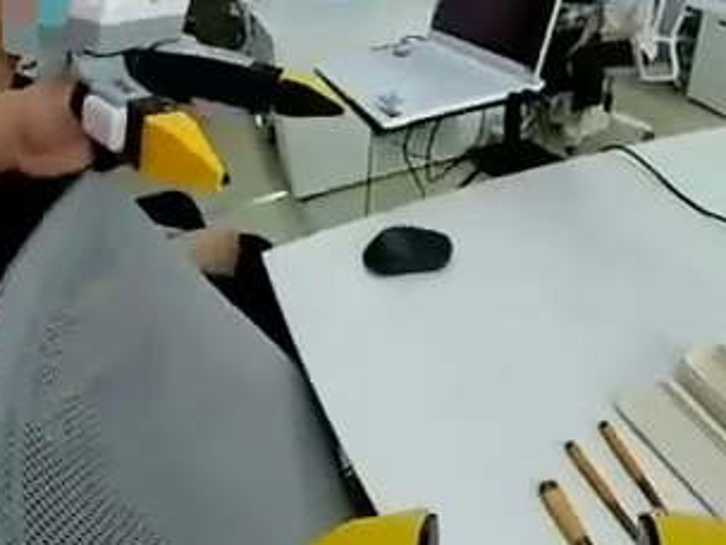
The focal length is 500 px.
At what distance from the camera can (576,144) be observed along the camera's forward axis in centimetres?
237.2

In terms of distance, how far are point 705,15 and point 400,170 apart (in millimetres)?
2663

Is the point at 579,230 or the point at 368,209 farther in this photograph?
the point at 368,209

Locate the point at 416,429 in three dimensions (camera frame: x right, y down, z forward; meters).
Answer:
(0.040, 0.128, 0.402)

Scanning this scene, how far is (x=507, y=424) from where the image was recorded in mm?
390

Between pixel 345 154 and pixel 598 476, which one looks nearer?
pixel 598 476

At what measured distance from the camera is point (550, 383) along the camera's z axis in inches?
16.25

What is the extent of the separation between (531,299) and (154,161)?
41.5 cm

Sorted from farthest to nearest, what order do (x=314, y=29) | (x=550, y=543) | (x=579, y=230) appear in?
1. (x=314, y=29)
2. (x=579, y=230)
3. (x=550, y=543)

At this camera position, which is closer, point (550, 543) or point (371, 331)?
point (550, 543)

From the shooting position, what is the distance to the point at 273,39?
6.786ft

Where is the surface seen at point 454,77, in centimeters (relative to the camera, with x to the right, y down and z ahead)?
(13.0, -30.7, 75.0)

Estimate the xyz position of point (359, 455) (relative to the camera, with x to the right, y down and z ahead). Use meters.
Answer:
(-0.009, 0.145, 0.392)

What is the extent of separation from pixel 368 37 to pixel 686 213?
63.92 inches

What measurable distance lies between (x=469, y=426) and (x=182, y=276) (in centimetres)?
26.5

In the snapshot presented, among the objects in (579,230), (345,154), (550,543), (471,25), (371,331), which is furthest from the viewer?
(345,154)

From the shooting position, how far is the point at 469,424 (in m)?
0.396

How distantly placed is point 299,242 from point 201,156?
46.5 centimetres

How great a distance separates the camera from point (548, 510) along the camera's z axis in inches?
12.64

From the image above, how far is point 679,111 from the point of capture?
285.6 centimetres

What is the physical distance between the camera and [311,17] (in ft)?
7.806

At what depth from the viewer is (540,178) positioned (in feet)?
2.315

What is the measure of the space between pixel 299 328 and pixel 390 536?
0.434 metres
